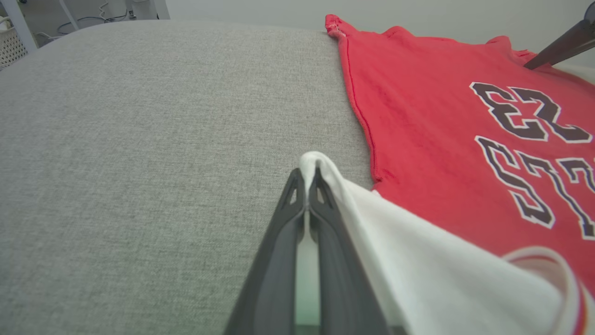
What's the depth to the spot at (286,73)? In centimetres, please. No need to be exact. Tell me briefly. The spot at (286,73) is at a depth of 21 cm.
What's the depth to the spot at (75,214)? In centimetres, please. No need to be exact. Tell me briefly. The spot at (75,214) is at a depth of 12 cm.
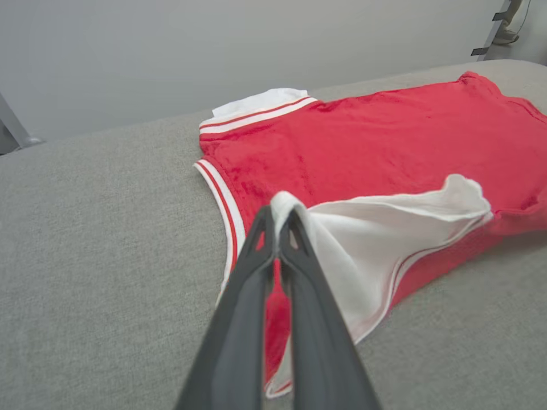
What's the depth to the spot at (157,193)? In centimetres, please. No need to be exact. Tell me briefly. The spot at (157,193) is at a depth of 27 cm.
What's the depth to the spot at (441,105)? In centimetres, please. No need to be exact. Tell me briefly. The spot at (441,105) is at a depth of 39 cm.
